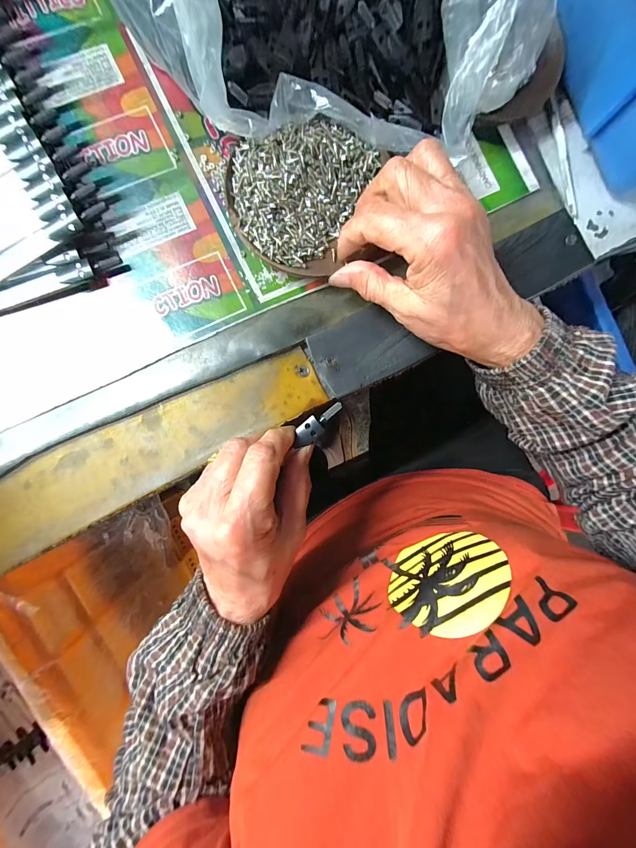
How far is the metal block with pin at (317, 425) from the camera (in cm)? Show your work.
Edge pixels: (293, 447), (342, 405)
True span: about 4.2 cm
Span in pixels = sqrt((342 - 293)^2 + (447 - 405)^2) = 65 px
Focal length: about 310 px
Distance = focal length * true span / span in pixels = 310 * 4.2 / 65 = 20.0 cm
